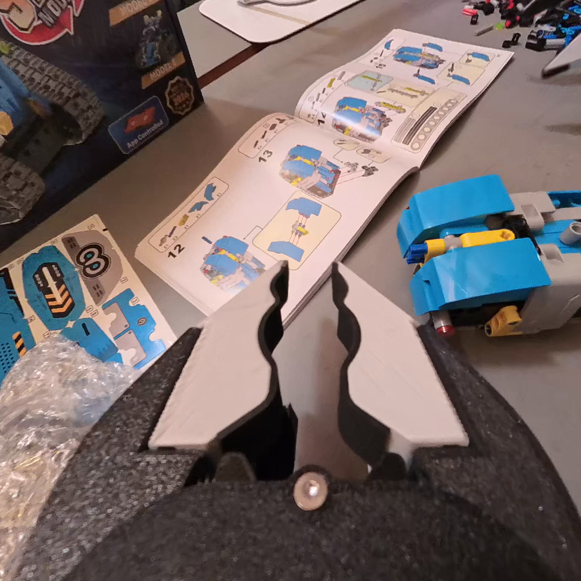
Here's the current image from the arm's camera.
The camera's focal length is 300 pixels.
Give me the range from the camera to point (504, 383). (Unit: m) Digits only.
0.149
distance from camera to point (557, 441) (m)? Digits only.
0.133
Need depth of point (248, 181) from the camera. (Unit: m) Digits only.
0.233
